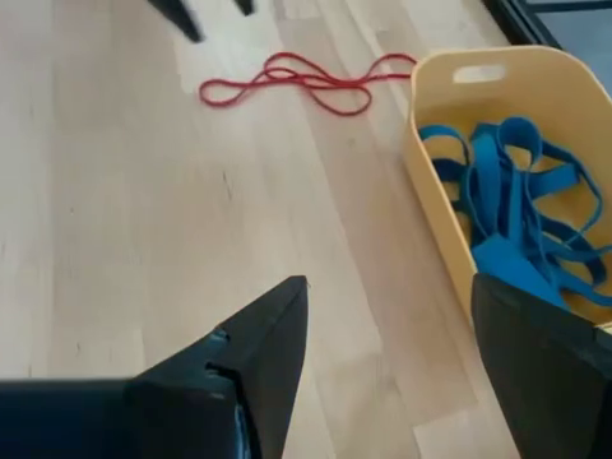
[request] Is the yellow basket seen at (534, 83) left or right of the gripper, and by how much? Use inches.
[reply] right by 5.4 in
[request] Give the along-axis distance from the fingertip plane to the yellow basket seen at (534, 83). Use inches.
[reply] approximately 9.7 in
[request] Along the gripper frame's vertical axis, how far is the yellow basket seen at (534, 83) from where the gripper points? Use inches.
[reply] up by 1.9 in
